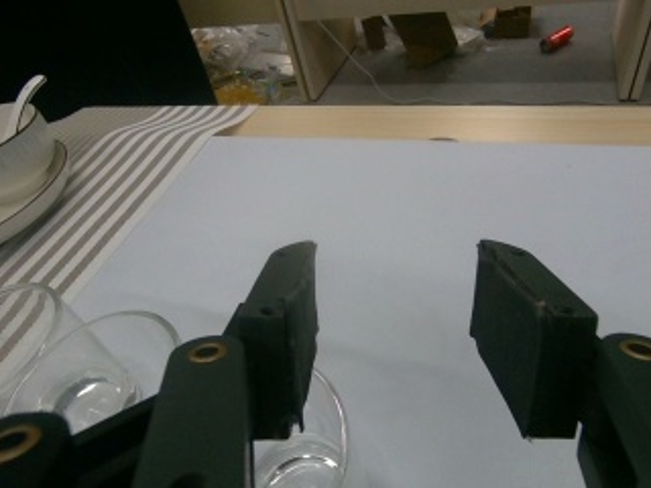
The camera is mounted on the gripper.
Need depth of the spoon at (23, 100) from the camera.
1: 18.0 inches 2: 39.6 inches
1: 18.0 inches

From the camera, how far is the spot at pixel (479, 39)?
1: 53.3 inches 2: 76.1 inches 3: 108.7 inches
2: 76.1 inches

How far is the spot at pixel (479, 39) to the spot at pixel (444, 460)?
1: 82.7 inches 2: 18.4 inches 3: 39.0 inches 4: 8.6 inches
1: 82.7 inches

